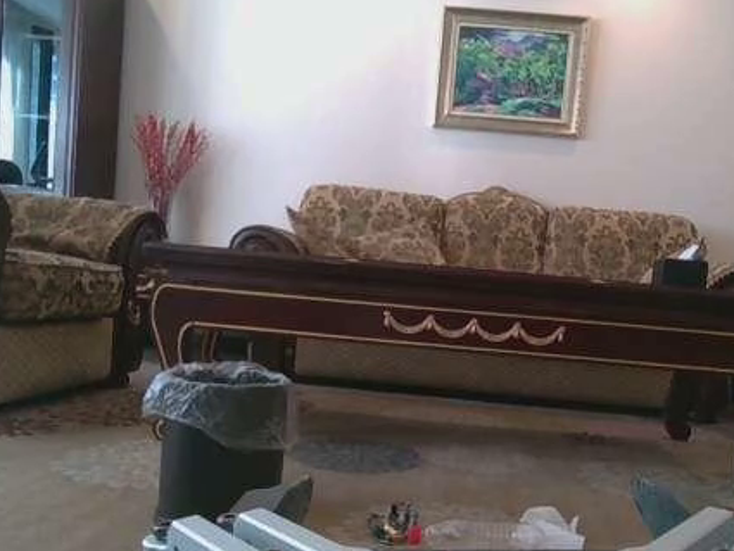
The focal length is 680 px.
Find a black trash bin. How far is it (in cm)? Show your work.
Position in the image: (225, 418)
Edges: (162, 443), (288, 437)
Size in the image = √((288 - 162)² + (443 - 437)²) = 126 px
Physical size ≈ 21.3 cm
Distance = focal length · physical size / size in the image = 680 · 21.3 / 126 = 115.0 cm
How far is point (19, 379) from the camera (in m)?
1.91
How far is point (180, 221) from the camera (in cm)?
391.3
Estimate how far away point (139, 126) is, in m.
3.64
